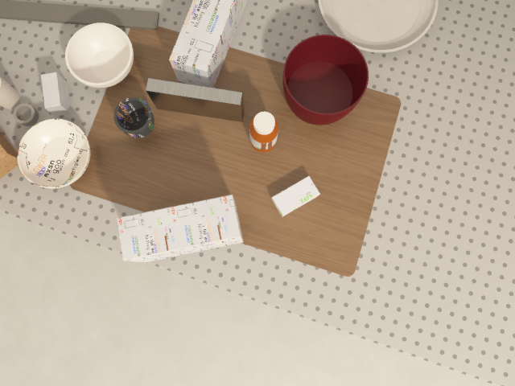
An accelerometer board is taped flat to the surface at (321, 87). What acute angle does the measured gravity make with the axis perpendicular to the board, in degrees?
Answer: 0 degrees
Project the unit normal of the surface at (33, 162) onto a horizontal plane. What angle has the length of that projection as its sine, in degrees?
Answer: 45 degrees
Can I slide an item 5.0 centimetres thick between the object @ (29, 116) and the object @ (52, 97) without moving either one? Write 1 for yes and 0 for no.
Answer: 0
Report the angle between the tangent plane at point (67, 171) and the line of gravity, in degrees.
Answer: 89 degrees
